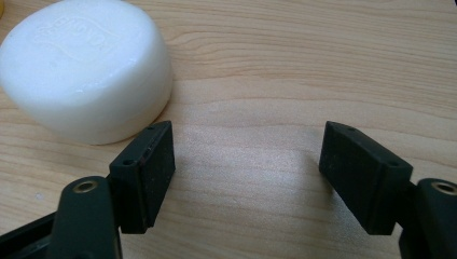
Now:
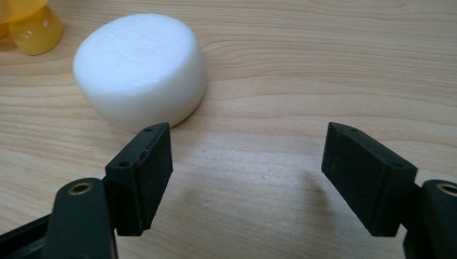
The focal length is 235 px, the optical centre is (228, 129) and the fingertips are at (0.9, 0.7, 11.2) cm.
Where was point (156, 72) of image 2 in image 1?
[105, 74]
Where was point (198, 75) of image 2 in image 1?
[162, 74]
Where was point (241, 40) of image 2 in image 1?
[217, 32]
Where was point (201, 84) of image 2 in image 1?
[165, 86]
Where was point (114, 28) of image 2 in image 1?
[54, 14]
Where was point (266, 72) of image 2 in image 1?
[243, 72]
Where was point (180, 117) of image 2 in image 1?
[139, 126]
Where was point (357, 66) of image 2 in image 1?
[343, 67]
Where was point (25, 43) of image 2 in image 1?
out of view
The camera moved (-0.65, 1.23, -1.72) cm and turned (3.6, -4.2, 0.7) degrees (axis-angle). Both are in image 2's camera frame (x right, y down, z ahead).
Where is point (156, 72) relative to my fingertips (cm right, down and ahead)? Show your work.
In image 1: (105, 74)
Lens distortion: small
With the camera's turn undone = (105, 74) rotated by (-3.6, 4.2, -0.7) degrees = (127, 92)
Parallax in x = 127 − 156 = -29 px
Pixels from centre = 127 − 228 = -101 px
Depth = (focal length × move right − pixels from centre × move ahead) / parallax = (235 × (-0.65) − (-101) × (-1.72)) / (-29) = (-152.75 − 173.72) / (-29) = -326.47 / (-29) = 11.3 cm
Right of the camera = (x − centre x) × depth / focal length = (156 − 228) × 11.3 / 235 = -3.5 cm
Down from the camera = (y − centre y) × depth / focal length = (72 − 129) × 11.3 / 235 = -2.7 cm
From the fingertips = (right, down, depth) − fingertips = (-3.5, -2.7, 11.3) − (0.9, 0.7, 11.2) = (-4.4, -3.4, 0.1) cm
Between the fingers? no
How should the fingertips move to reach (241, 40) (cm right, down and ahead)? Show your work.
In image 1: (217, 32)
Lens distortion: small
With the camera's turn undone = (217, 32) rotated by (-3.6, 4.2, -0.7) degrees = (233, 49)
Parallax in y = 49 − 40 = 9 px, too small to triangulate
Depth by eye ≈ 17.0 cm
Right of the camera = (x − centre x) × depth / focal length = (241 − 228) × 17.0 / 235 = 0.9 cm
Down from the camera = (y − centre y) × depth / focal length = (40 − 129) × 17.0 / 235 = -6.4 cm
From the fingertips = (right, down, depth) − fingertips = (0.9, -6.4, 17.0) − (0.9, 0.7, 11.2) = (0.0, -7.1, 5.8) cm
Between the fingers? no
